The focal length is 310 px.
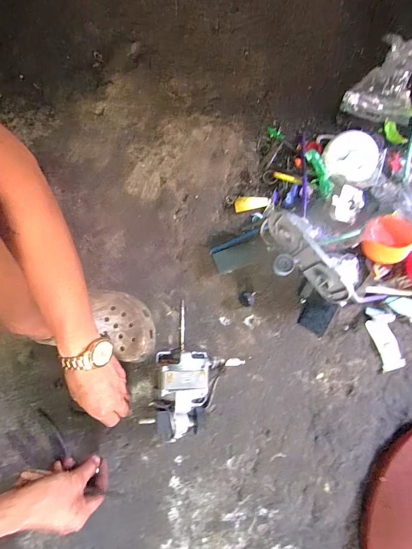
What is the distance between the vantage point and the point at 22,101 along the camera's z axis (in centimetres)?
67.3

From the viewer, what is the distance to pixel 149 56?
0.683 metres

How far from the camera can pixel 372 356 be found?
0.523 m

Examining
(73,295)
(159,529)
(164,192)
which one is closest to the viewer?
(73,295)

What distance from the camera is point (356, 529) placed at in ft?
1.535

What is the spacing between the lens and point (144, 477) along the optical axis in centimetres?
49.9

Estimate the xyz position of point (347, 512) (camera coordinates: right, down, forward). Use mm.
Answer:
(218, 367, 473)

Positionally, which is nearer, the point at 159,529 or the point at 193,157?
the point at 159,529

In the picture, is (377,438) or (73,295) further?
(377,438)

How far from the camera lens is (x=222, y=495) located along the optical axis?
0.490 meters

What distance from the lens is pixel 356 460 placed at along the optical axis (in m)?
0.487

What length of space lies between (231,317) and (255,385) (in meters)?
0.123

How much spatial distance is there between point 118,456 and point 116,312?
236 millimetres

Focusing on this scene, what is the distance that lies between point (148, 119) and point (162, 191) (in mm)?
167

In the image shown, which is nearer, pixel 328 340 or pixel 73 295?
pixel 73 295

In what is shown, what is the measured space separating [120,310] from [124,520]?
330 mm

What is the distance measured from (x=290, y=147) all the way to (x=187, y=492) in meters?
0.643

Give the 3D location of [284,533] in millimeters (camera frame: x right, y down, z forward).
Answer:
(121, 400, 475)

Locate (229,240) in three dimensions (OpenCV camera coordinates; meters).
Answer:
(0.045, -0.064, 0.577)

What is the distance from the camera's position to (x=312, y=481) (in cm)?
48.8

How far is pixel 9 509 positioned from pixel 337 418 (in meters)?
0.471

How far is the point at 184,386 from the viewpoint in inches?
17.84

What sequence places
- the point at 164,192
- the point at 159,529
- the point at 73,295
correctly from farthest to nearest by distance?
1. the point at 164,192
2. the point at 159,529
3. the point at 73,295
